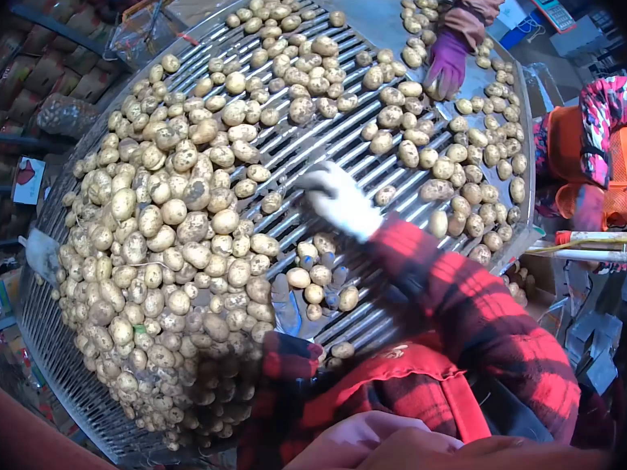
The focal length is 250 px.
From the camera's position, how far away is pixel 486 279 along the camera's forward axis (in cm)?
29.7

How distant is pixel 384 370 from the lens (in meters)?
0.243

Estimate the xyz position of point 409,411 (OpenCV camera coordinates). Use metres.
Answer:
(0.091, 0.162, 0.175)

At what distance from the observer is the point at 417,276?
1.159 ft

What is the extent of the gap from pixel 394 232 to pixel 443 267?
93mm

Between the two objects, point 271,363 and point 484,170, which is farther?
point 484,170

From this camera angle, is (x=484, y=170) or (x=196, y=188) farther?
(x=484, y=170)

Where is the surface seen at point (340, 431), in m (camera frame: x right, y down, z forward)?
(0.020, 0.136, 0.132)

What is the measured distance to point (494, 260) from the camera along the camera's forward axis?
1.525 feet

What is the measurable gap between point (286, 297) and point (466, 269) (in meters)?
0.287

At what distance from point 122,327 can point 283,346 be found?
28.9 centimetres

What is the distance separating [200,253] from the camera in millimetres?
396

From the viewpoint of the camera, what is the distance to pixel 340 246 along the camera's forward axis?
20.20 inches

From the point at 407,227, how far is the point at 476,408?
28.6 cm

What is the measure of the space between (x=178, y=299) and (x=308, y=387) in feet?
0.913

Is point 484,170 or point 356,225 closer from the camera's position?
point 356,225

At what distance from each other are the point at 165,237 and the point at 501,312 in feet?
1.695

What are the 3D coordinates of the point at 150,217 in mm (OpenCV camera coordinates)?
(-266, -31, 342)

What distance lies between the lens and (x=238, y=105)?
432 mm

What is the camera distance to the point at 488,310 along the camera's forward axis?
0.230 metres

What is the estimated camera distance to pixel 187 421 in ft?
1.378
